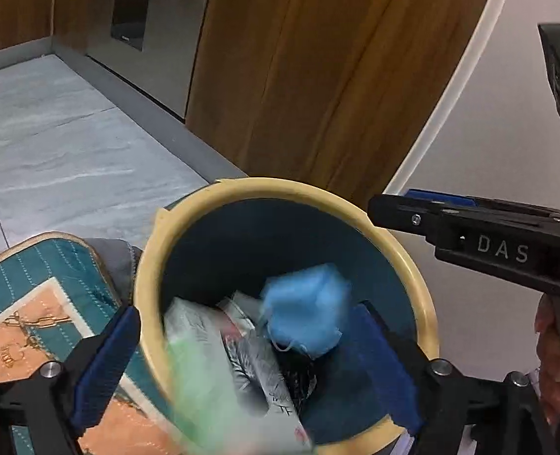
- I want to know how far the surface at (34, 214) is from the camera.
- 0.452 m
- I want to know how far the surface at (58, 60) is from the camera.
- 0.919 m
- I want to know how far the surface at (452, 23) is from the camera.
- 0.254 m
